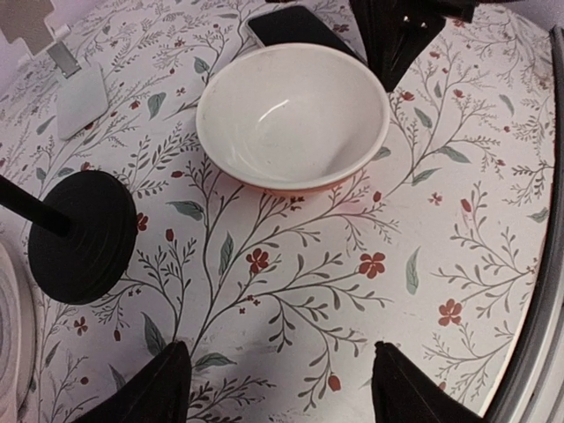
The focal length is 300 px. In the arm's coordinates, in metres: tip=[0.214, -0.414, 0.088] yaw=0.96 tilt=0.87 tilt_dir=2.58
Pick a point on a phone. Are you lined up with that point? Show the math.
Phone: pixel (294, 24)
Spot straight below the gripper: (290, 349)
Offset right in the picture ~ 0.012 m
Offset up in the picture ~ 0.294 m
Picture right, in the arm's axes = (cos(yaw), sin(yaw)) = (cos(0.96), sin(0.96)) = (0.574, 0.819)
Picture up, in the arm's axes = (-sin(yaw), cos(yaw)) = (-0.819, 0.574)
Move = offset right * picture right + offset up * picture up = 0.012 * (0.574, 0.819) + 0.294 * (-0.819, 0.574) = (-0.234, 0.179) m
Goal = tip + move = (0.214, -0.414) + (-0.234, 0.179) = (-0.020, -0.235) m
Length of the move = sqrt((-0.234)**2 + 0.179**2) = 0.295 m
Lined up (within 0.02 m)? 0.295 >= 0.02, so no
